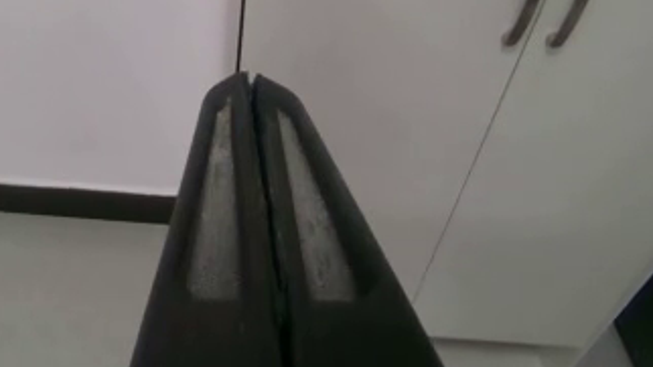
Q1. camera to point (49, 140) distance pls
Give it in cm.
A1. 90.4 cm

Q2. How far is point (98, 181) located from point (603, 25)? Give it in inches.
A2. 27.8 in

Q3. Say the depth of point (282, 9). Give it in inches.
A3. 19.0 in

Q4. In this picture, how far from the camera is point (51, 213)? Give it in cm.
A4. 100.2 cm

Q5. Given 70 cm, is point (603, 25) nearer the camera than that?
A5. Yes

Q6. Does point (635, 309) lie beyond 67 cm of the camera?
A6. Yes

